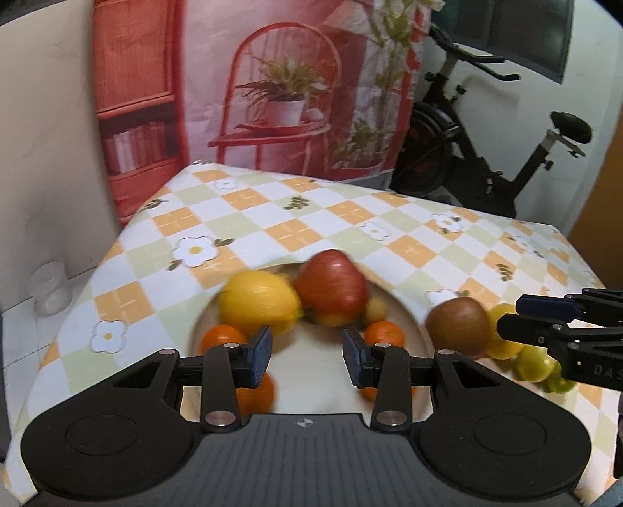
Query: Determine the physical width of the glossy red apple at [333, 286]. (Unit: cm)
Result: Somewhere near 5.5cm.
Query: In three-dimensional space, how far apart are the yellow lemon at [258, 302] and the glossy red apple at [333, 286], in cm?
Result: Approximately 5.9cm.
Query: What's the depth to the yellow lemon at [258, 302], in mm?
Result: Depth: 205mm.
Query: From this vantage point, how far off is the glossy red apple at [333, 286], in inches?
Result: 8.8in or so.
